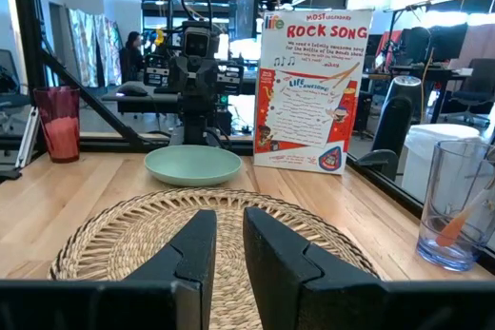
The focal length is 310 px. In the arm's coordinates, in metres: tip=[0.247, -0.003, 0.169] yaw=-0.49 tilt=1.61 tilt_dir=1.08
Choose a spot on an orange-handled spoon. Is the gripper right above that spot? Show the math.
Orange-handled spoon: pixel (463, 218)
Spot straight below the gripper: below the picture
Error right in the picture ≈ 0.291 m
Error up in the picture ≈ 0.215 m
Picture right, in the arm's axes = (cos(yaw), sin(yaw)) = (cos(-0.49), sin(-0.49)) = (0.882, -0.471)
Picture up, in the arm's axes = (-sin(yaw), cos(yaw)) = (0.471, 0.882)
Move = error right × picture right + error up × picture up = 0.291 × (0.882, -0.471) + 0.215 × (0.471, 0.882) = (0.358, 0.053) m
Target = tip + move = (0.247, -0.003) + (0.358, 0.053) = (0.605, 0.050) m
Length of the move = √(0.358² + 0.053²) = 0.362 m
Lined up (within 0.02 m)? 0.362 ≥ 0.02, so no
